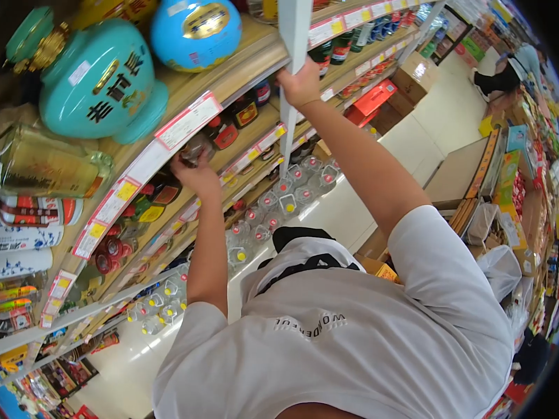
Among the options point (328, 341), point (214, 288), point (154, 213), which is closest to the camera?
point (328, 341)

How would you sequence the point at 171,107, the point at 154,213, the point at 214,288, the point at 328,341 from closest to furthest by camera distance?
the point at 328,341
the point at 171,107
the point at 214,288
the point at 154,213

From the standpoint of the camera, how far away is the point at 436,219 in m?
0.208

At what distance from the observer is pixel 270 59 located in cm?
25.0

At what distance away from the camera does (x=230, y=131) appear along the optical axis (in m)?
0.472

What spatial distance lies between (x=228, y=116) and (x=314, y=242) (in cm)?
38.3

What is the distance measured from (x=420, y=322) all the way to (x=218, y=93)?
1.169 ft

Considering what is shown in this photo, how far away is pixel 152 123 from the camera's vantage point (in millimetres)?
221

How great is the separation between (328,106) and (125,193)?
0.347 m

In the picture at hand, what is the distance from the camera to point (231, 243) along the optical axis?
1.327 meters

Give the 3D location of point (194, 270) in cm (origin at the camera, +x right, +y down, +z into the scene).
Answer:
(-18.1, 13.3, 42.6)

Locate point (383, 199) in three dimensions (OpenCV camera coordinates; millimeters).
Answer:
(147, -14, 278)

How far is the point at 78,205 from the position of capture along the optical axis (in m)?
0.211

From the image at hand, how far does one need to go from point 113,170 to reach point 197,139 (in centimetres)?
24.4

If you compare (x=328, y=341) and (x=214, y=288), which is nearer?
(x=328, y=341)

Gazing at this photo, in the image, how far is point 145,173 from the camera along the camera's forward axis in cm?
25.1

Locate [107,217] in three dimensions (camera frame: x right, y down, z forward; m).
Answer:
(-0.253, 0.011, 0.244)

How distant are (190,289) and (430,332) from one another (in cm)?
43.5

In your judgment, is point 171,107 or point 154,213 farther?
point 154,213

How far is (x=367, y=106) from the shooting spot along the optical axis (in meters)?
0.966

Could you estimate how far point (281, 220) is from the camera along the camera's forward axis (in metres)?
1.369

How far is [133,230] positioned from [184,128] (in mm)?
358

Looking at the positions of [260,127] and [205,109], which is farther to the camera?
[260,127]
